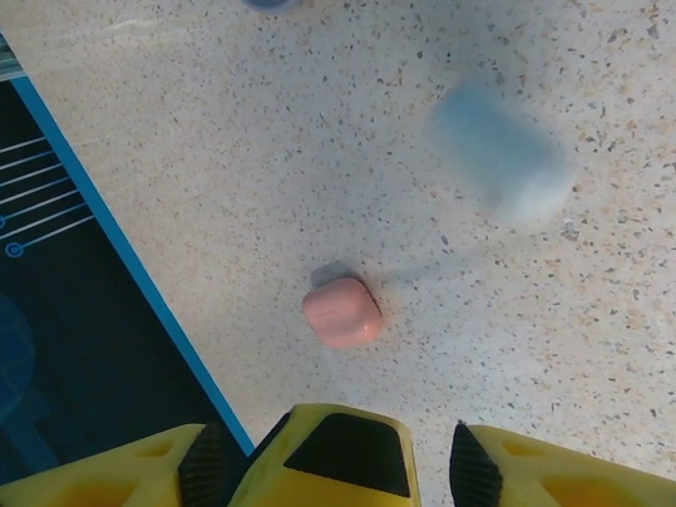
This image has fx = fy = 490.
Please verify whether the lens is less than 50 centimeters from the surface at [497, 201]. Yes.
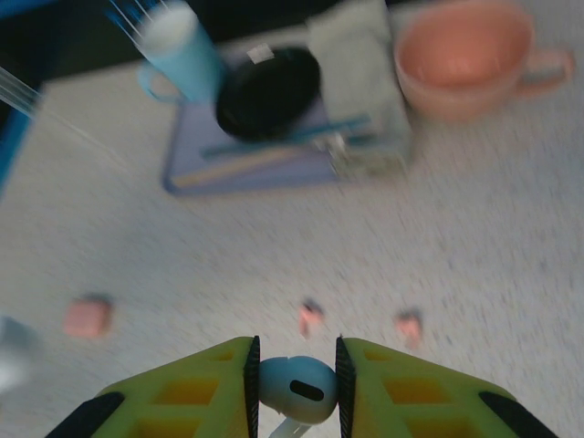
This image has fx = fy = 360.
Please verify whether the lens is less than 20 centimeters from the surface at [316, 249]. No.
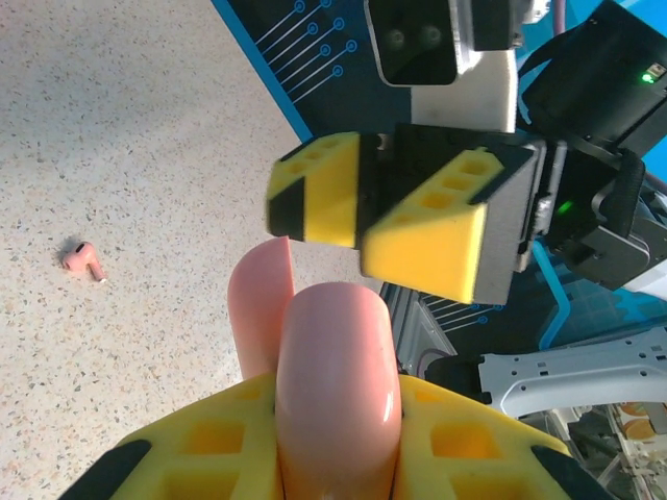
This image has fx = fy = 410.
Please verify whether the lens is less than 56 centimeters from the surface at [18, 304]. Yes.
